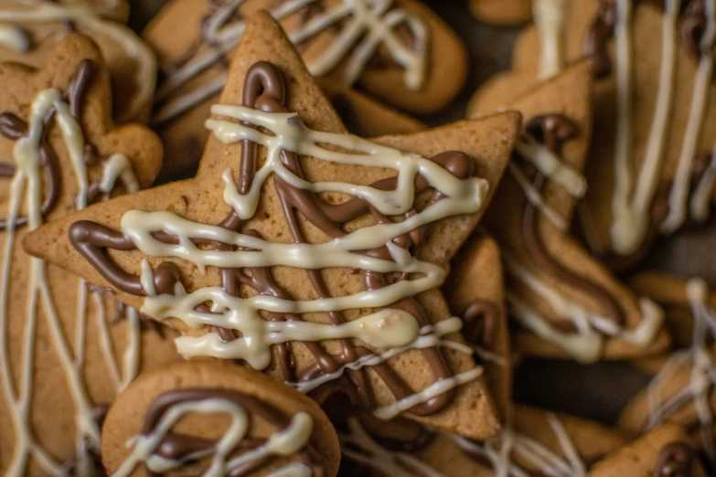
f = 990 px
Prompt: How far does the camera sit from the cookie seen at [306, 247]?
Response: 158 mm

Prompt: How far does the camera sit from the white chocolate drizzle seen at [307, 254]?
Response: 158 mm

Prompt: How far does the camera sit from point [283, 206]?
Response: 159 mm

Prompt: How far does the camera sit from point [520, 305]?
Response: 186 mm

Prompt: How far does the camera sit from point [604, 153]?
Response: 197 mm

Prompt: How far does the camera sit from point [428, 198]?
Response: 162 mm

